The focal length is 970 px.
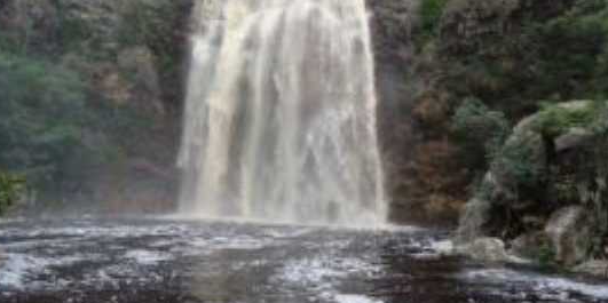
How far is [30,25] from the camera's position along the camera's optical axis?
46124 millimetres

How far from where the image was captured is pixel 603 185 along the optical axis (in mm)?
24339

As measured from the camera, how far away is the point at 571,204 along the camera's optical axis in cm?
2429

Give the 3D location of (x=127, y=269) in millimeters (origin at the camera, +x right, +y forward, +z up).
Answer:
(-3760, 20689, -2515)

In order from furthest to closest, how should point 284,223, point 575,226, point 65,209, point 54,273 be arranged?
1. point 65,209
2. point 284,223
3. point 575,226
4. point 54,273

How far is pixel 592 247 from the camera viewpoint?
23005mm

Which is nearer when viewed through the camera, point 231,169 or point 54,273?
point 54,273

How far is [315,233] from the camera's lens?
101 feet

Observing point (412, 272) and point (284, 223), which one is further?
point (284, 223)

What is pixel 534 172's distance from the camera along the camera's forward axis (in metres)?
25.1

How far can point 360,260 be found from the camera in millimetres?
22869

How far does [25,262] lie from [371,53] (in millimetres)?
24328

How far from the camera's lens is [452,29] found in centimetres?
4008

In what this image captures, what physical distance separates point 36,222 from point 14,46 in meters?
12.7

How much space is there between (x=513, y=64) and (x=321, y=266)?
19.1 m

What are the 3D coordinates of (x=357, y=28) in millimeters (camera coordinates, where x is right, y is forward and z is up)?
(2404, 43429, 5525)

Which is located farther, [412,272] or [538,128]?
[538,128]

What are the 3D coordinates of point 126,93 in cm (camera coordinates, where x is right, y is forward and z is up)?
(-821, 4488, 270)

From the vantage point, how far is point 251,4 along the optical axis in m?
45.3

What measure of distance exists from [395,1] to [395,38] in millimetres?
2030

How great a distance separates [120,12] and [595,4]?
2275 centimetres

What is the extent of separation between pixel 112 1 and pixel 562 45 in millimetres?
22441

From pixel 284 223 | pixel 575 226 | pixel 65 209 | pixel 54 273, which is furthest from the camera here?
pixel 65 209
